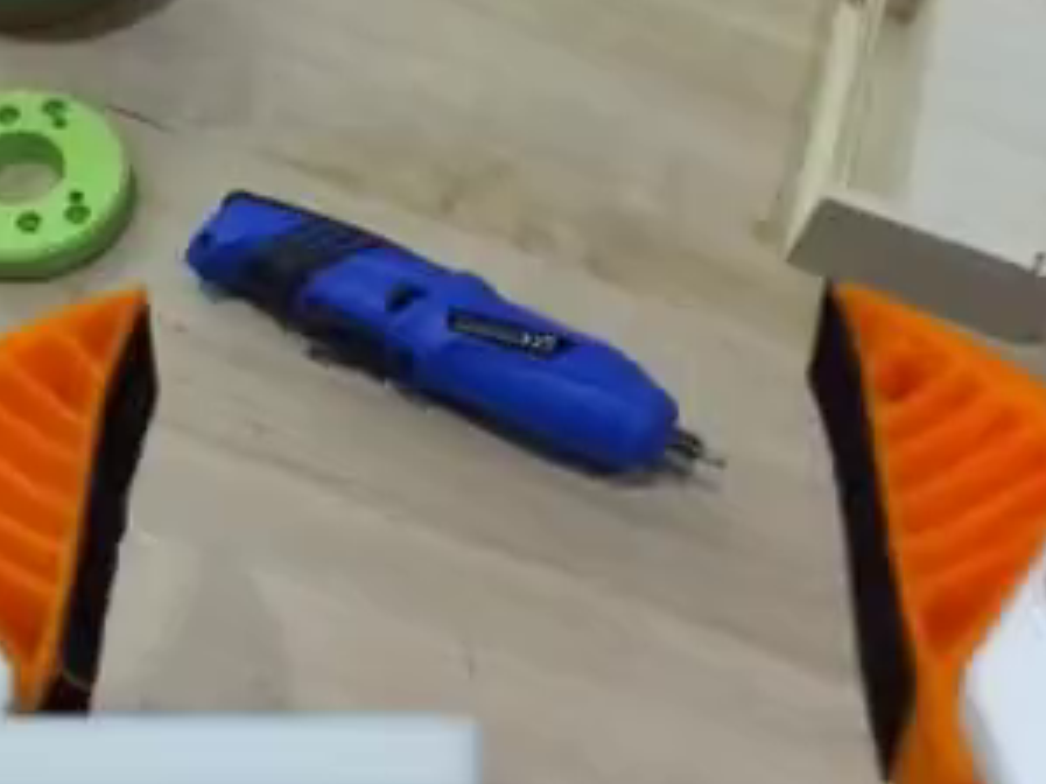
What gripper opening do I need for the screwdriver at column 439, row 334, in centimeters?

5.2 centimeters

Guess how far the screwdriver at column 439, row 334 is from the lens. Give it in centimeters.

49.1 centimeters

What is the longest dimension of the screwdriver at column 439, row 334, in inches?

8.7 inches

